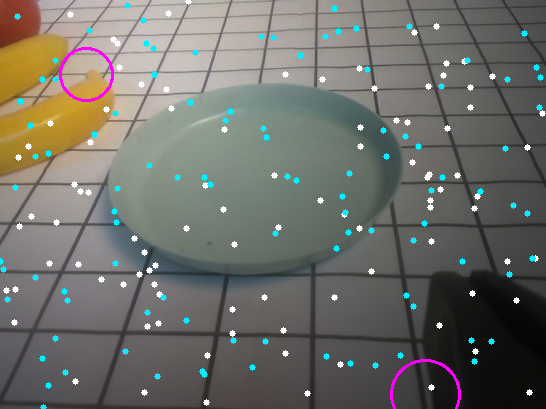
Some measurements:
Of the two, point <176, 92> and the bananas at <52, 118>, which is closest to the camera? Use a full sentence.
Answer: Of the two, point <176, 92> and the bananas at <52, 118>, the one nearest the camera is the bananas at <52, 118>.
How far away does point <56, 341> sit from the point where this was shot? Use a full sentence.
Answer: In this image, the depth of point <56, 341> is roughly 28.4 cm.
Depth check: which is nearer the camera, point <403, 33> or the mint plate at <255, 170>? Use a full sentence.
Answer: Between point <403, 33> and the mint plate at <255, 170>, the one that comes first in depth is the mint plate at <255, 170>.
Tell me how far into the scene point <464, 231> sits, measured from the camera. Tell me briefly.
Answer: Point <464, 231> appears at a camera distance of 32.3 cm.
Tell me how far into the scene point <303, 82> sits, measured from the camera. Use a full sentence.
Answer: From where the picture was taken, point <303, 82> is about 47.8 cm away.
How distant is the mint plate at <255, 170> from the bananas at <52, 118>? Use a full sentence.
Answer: The bananas at <52, 118> and the mint plate at <255, 170> sit about 15.9 cm from each other.
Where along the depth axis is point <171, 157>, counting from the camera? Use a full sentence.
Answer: Relative to the camera, point <171, 157> sits at a depth of 39.4 cm.
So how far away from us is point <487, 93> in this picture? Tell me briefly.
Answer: The camera is separated from point <487, 93> by 44.1 cm.
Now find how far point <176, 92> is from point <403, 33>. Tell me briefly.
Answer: Straight-line distance, point <403, 33> to point <176, 92>: 24.3 cm.
